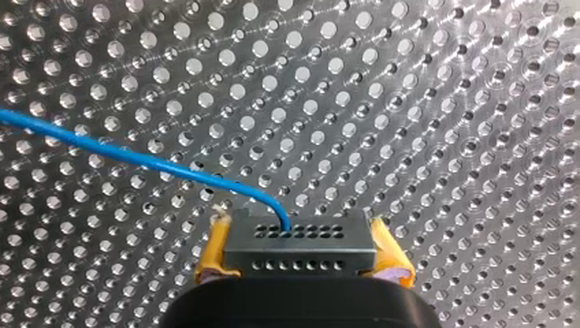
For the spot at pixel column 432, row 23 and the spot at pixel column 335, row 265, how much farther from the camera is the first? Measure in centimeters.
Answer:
12.0 centimeters
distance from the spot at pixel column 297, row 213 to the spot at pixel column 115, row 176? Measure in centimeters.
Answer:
12.1 centimeters
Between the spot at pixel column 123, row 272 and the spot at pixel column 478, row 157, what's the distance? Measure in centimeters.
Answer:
25.4 centimeters
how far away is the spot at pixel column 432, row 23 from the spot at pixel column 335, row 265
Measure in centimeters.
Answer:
17.5 centimeters
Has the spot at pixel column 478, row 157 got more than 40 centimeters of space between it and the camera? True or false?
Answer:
false
